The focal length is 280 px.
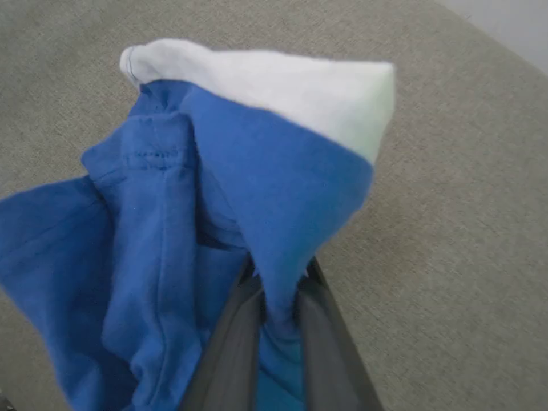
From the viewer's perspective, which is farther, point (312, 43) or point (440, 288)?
point (312, 43)

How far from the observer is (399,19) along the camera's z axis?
249 mm

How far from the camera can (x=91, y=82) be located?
8.38 inches

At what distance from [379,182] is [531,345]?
0.464ft

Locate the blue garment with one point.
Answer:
(202,200)

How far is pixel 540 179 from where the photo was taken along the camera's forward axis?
0.202 m

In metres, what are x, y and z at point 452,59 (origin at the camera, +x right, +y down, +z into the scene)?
(0.155, -0.128, 0.237)

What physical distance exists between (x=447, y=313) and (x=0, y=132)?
0.343 meters

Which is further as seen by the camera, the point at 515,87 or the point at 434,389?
the point at 515,87

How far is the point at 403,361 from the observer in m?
0.168

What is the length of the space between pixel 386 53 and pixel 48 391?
34.5 centimetres

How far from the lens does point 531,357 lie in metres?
0.167

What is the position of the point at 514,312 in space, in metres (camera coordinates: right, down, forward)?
(0.155, 0.069, 0.173)

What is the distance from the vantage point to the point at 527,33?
31.6 cm

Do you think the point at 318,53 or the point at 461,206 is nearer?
the point at 461,206

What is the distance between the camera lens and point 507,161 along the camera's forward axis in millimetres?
205

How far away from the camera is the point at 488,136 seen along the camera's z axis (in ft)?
0.693

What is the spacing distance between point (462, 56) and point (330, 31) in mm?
119
